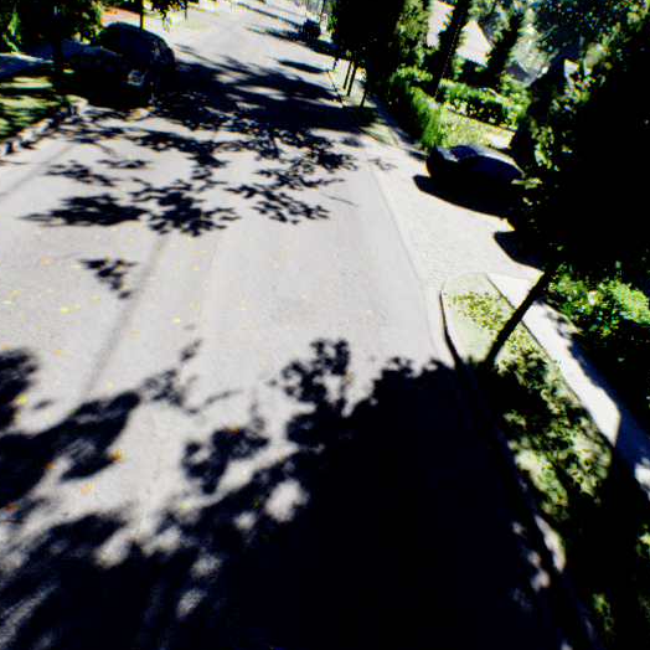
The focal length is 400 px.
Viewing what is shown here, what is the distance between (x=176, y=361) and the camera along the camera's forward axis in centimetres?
529

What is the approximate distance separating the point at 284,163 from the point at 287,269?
607 centimetres

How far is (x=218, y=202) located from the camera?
29.9ft

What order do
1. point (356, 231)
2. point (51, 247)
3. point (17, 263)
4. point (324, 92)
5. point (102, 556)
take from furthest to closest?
point (324, 92), point (356, 231), point (51, 247), point (17, 263), point (102, 556)

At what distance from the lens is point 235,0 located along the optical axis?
63380 millimetres

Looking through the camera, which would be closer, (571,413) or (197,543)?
(197,543)

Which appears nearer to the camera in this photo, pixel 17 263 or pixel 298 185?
pixel 17 263

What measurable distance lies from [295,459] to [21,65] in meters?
15.0

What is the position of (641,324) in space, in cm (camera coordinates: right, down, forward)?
(615, -1, 747)

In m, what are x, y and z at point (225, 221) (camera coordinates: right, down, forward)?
(-2.10, -2.19, 8.52)

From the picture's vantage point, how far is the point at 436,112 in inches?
744

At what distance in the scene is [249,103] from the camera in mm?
16772

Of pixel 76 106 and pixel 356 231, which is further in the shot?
pixel 76 106

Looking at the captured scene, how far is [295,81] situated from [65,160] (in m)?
19.1

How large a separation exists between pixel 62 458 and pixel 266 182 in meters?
8.52

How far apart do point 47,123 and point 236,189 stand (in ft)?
15.1

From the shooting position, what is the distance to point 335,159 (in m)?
14.0

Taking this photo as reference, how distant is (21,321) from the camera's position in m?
5.15

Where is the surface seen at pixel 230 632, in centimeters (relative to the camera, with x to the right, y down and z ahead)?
(-78, 253, 327)

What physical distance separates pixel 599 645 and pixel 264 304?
19.3ft

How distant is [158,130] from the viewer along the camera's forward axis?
11570 millimetres

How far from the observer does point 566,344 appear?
818 cm

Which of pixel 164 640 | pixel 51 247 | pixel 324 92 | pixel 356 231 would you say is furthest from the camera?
pixel 324 92
